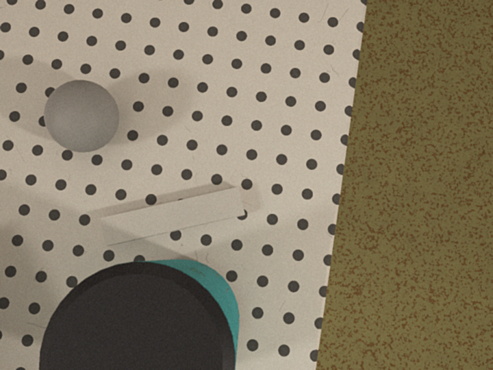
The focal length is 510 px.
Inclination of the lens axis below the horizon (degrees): 82 degrees
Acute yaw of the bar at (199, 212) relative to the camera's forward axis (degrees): 77 degrees
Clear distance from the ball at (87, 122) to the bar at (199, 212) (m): 0.04 m
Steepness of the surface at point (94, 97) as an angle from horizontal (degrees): 38 degrees
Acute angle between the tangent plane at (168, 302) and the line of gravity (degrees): 90 degrees
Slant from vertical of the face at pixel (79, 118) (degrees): 68 degrees
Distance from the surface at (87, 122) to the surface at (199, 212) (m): 0.08 m
